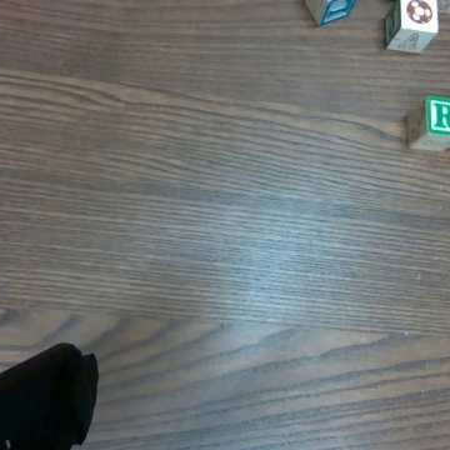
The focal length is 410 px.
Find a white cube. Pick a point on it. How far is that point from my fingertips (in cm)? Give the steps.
Where the fingertips would meet: at (277, 369), depth ≈ 9.5 cm
White cube: at (411, 19), depth ≈ 30.6 cm
Forward = object depth - fingertip depth = 30.6 - 9.5 = 21.1 cm
Right of the fingertips ≈ 10.0 cm
Down from the fingertips ≈ -19.0 cm
Straight-line distance = √(forward² + right² + down²) = √(21.1² + 10.0² + (-19.0)²) = 30.1 cm
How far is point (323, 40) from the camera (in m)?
0.323
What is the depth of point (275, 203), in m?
0.292
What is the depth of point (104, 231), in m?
0.269
